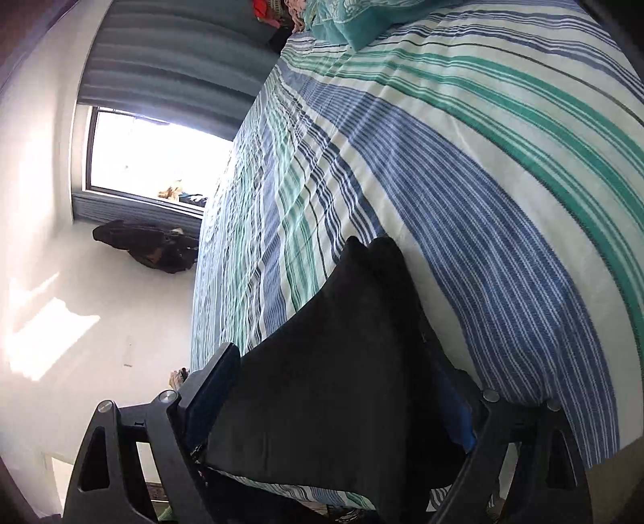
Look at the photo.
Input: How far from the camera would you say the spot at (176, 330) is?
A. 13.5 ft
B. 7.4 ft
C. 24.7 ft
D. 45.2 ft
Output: B
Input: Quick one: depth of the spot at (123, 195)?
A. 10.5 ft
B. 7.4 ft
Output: B
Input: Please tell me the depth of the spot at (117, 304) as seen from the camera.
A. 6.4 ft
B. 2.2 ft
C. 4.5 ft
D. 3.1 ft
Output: A
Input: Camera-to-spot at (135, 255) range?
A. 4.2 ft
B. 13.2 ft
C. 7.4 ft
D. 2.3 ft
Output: C
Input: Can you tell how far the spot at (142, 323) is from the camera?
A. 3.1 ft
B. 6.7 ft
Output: B
